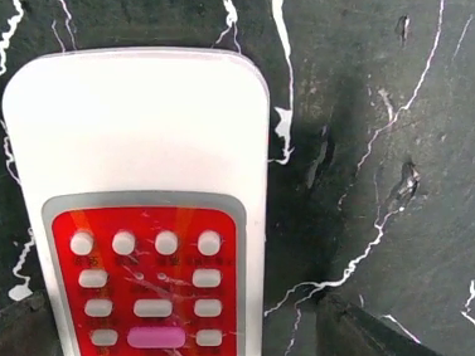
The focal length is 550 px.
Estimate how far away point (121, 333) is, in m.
0.141
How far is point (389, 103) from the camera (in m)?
0.121
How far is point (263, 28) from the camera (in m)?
0.113
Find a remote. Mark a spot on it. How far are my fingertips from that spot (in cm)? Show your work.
Where the fingertips would meet: at (182, 305), depth ≈ 14.9 cm
Remote: at (137, 122), depth ≈ 11.1 cm
Forward = object depth − fingertip depth = 11.1 − 14.9 = -3.8 cm
Right of the fingertips ≈ -0.7 cm
Down from the fingertips ≈ -4.2 cm
Total distance = √(forward² + right² + down²) = √((-3.8)² + (-0.7)² + (-4.2)²) = 5.7 cm
